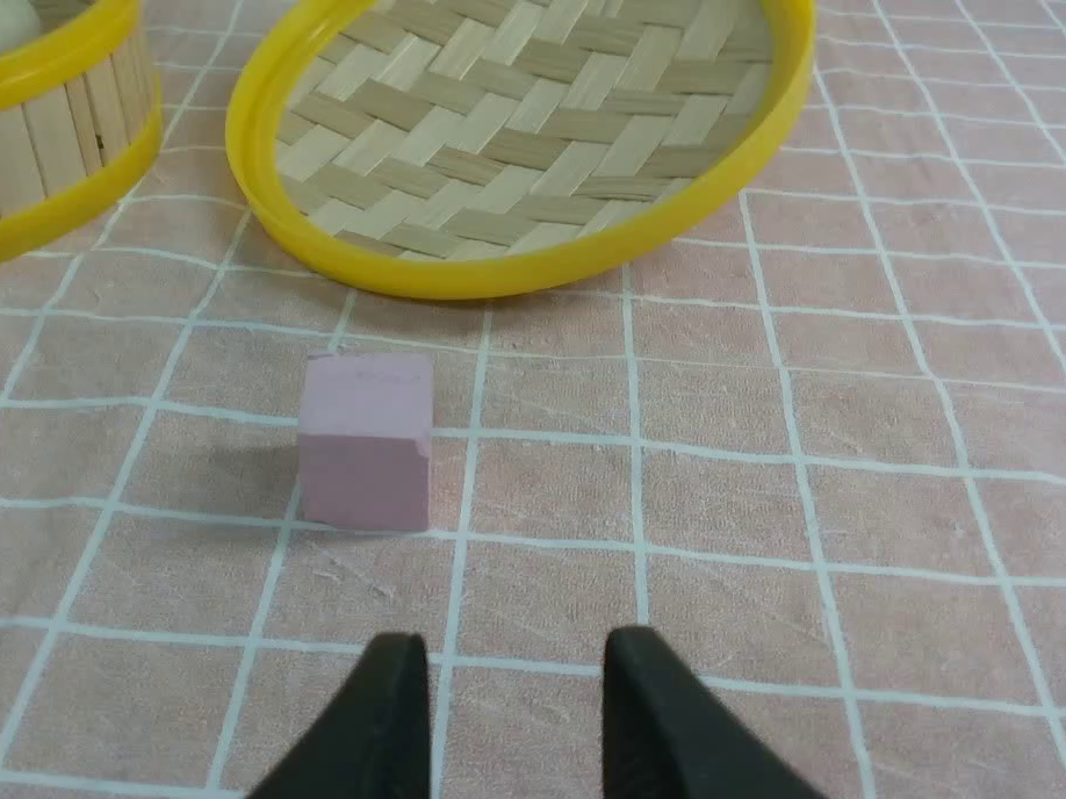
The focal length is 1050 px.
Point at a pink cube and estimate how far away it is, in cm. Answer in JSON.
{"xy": [367, 441], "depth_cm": 26.4}
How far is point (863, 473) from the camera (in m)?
0.307
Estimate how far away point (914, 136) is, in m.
0.464
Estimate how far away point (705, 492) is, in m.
0.299
